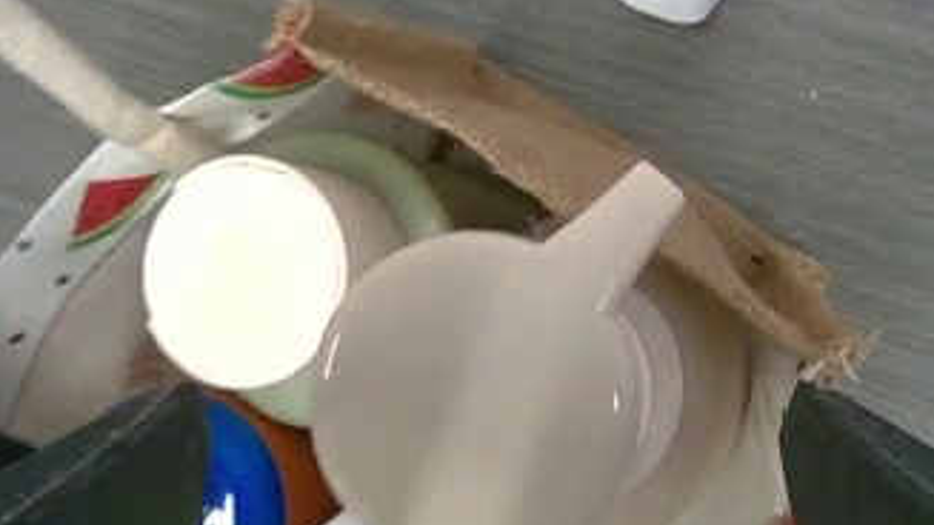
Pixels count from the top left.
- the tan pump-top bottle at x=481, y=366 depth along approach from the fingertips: 11 mm
